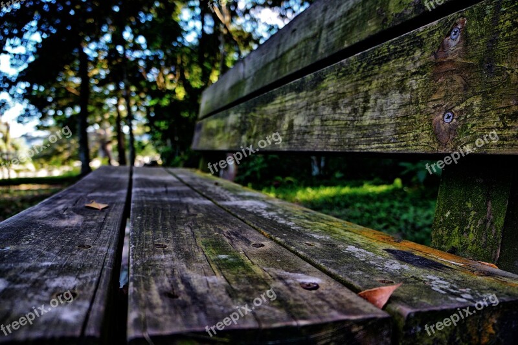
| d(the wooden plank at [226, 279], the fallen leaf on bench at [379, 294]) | 10.0 centimeters |
